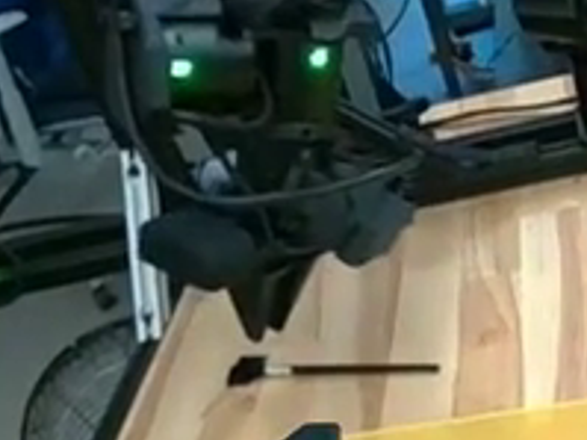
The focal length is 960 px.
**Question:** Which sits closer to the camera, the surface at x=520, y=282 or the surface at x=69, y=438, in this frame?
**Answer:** the surface at x=520, y=282

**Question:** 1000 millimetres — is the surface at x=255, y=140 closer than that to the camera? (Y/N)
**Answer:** Y

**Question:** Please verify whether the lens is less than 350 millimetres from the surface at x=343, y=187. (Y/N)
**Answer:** N

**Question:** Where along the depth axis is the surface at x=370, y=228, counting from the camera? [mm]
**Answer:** around 559 millimetres

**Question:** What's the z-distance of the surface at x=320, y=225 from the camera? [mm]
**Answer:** around 566 millimetres

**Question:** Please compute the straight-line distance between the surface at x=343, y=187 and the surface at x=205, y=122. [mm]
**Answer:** around 85 millimetres

